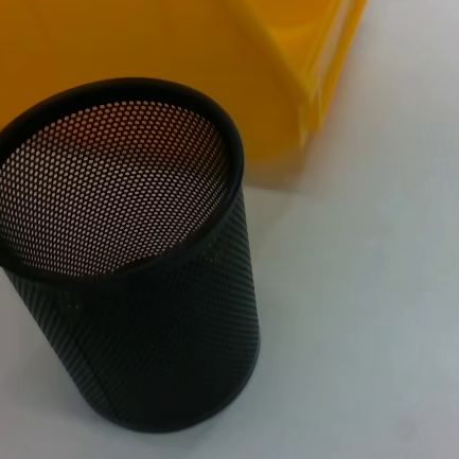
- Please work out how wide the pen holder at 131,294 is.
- about 7.8 cm
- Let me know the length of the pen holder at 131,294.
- about 12.8 cm
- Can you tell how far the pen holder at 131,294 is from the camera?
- about 17.4 cm
